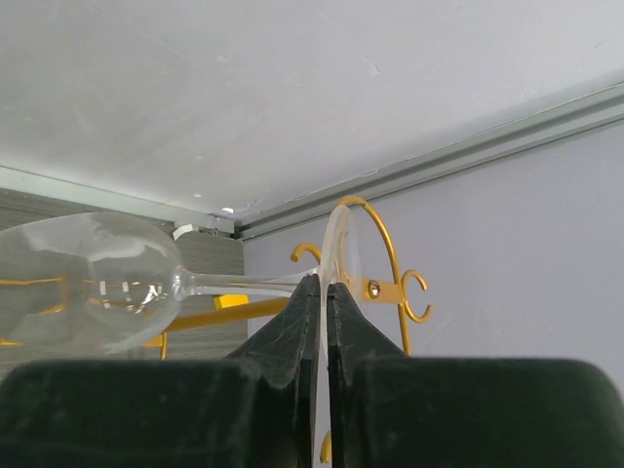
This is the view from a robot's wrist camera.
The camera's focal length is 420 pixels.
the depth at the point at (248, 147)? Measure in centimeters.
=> 44 centimeters from the camera.
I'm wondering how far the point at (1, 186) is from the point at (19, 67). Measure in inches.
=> It's about 6 inches.
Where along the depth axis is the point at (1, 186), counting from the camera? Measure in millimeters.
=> Somewhere near 406 millimeters.
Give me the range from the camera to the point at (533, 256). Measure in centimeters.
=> It's roughly 44 centimeters from the lens.
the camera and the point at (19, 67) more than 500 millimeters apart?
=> no
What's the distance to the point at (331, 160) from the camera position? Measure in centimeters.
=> Approximately 49 centimeters.
